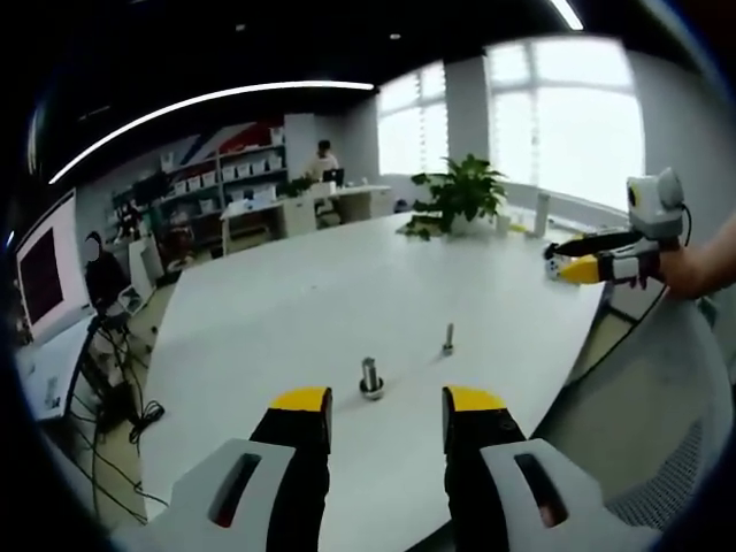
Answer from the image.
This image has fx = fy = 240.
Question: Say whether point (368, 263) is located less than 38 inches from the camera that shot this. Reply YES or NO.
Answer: YES.

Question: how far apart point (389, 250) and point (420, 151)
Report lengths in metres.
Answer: 3.175 metres.

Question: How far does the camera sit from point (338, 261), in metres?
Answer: 0.799 metres.

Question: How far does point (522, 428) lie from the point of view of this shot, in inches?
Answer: 9.6 inches.

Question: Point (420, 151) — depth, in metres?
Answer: 3.361 metres.

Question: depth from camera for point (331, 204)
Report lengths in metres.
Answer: 4.441 metres.

